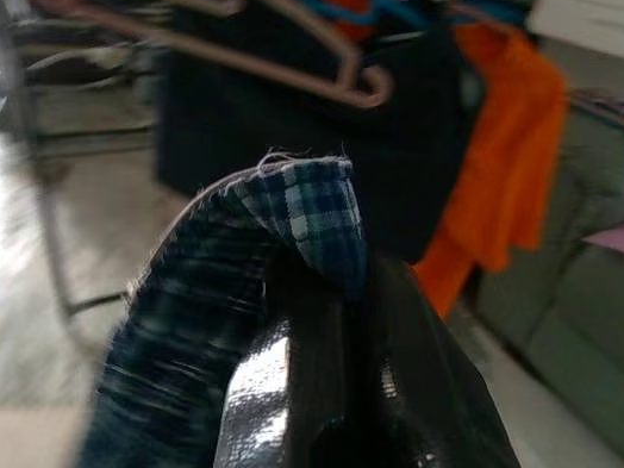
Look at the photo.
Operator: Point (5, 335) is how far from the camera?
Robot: 0.920 meters
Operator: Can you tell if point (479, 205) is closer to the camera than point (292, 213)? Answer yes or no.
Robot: no
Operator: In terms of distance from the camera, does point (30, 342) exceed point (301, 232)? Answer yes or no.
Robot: yes
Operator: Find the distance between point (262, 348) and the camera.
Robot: 0.065 meters
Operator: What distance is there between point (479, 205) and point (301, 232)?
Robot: 0.623 meters
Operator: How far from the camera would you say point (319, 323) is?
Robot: 0.067 meters
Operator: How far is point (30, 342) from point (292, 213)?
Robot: 1.030 meters
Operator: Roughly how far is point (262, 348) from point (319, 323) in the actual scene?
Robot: 0.009 meters
